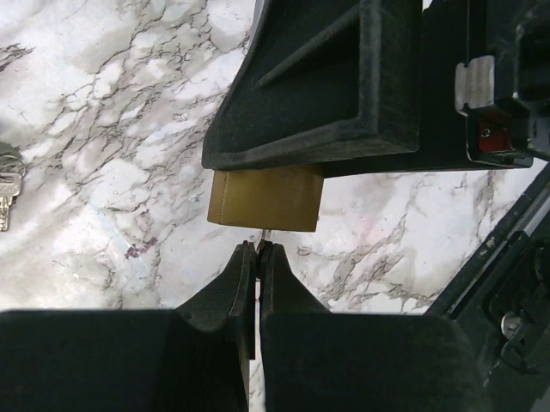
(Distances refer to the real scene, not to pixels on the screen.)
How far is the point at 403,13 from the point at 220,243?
0.228 meters

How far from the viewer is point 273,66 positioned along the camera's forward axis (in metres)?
0.095

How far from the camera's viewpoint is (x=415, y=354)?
0.105 ft

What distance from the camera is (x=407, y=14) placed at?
2.47 inches

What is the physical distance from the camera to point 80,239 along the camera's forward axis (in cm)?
23.9

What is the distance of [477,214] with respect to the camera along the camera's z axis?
36.0cm

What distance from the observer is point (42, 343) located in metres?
0.033

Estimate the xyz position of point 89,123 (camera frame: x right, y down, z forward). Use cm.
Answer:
(-14.3, -6.6, 25.4)

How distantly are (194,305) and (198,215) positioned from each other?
0.193 meters

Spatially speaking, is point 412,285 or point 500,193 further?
point 500,193

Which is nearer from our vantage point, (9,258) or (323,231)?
(9,258)

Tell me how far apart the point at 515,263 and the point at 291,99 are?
0.378m

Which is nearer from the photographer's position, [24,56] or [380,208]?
[24,56]

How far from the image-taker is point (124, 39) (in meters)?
0.272

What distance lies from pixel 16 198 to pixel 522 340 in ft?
1.538

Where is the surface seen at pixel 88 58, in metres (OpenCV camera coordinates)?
(-0.148, -0.119, 0.261)

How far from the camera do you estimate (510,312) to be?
0.343 m
